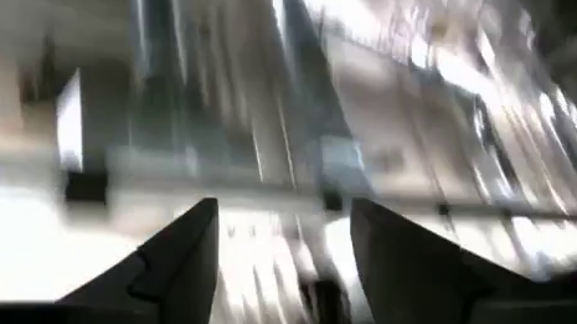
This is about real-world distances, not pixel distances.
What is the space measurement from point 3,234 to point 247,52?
7.285ft

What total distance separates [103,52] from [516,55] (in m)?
5.470

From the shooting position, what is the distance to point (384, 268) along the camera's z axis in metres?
0.089

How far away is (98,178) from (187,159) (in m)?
0.571

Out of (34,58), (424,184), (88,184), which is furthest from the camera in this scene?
(424,184)

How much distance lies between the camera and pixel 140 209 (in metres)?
1.346

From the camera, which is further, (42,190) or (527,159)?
(527,159)

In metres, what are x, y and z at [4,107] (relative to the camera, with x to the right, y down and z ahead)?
(-1.393, -0.266, 1.835)

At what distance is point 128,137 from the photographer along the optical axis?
1.663 metres

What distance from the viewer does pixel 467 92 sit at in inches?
199.73

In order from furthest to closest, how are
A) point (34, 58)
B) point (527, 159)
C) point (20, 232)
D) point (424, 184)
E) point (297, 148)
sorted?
point (527, 159)
point (424, 184)
point (297, 148)
point (34, 58)
point (20, 232)

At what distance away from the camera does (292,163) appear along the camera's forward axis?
278.6cm

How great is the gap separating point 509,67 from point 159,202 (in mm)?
5584

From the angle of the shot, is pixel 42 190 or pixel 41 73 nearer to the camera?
pixel 42 190

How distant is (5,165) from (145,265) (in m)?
1.310

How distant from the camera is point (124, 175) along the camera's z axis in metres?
1.312

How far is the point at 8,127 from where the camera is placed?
1.819m

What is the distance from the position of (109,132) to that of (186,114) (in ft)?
1.428

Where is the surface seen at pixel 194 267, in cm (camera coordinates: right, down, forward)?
(-1.7, 1.9, 7.4)

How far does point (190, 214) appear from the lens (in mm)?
92

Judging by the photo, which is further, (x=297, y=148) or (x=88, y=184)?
(x=297, y=148)

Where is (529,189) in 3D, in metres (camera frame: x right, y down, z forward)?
(2.872, 0.323, 5.106)

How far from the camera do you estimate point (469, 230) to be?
3575mm
